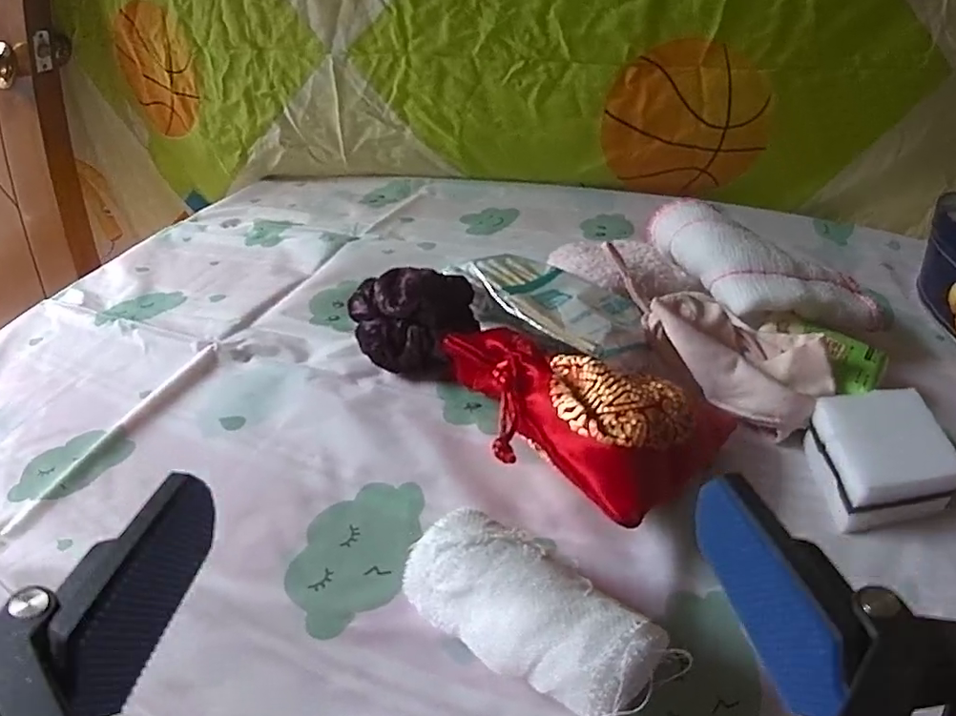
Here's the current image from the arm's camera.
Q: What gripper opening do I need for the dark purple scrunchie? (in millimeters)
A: ~61 mm
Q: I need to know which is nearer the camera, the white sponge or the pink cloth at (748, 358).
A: the white sponge
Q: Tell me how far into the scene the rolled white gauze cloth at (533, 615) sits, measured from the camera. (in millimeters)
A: ~137 mm
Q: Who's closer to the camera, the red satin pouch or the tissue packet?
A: the red satin pouch
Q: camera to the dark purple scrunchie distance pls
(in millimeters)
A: ~278 mm
